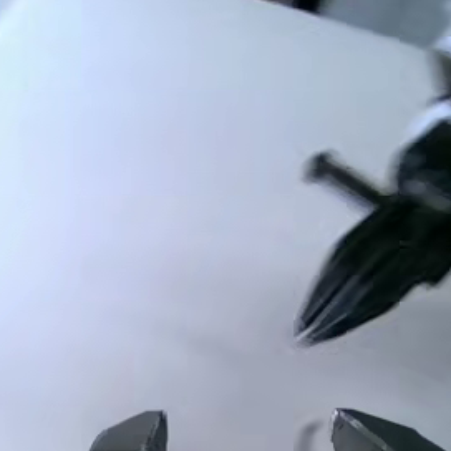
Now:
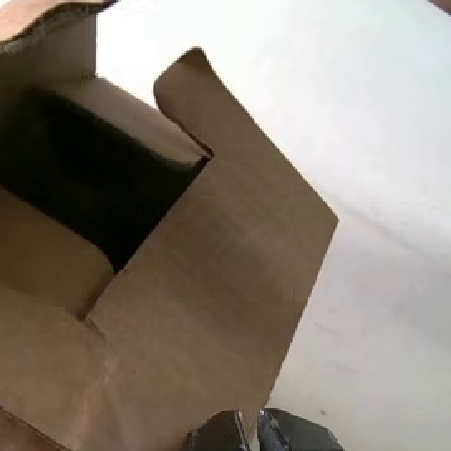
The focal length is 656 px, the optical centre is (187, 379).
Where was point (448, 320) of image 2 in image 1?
hidden
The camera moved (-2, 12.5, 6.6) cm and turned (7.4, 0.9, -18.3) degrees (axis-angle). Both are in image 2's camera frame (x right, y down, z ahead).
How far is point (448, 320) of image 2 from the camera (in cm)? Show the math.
Match in image 1: hidden, so can't triangulate
Estimated depth ≈ 24.6 cm
